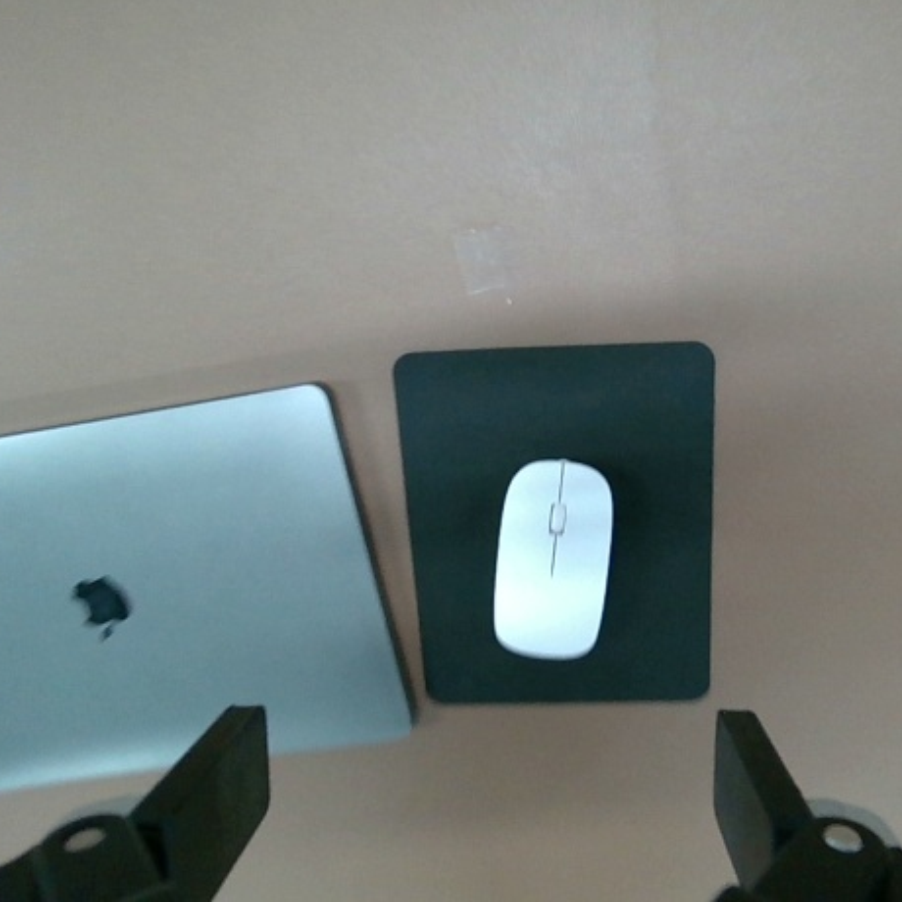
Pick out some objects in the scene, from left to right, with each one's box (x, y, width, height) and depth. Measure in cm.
black mouse pad: [394, 343, 320, 359]; 39.0 cm
white computer mouse: [494, 459, 120, 200]; 39.2 cm

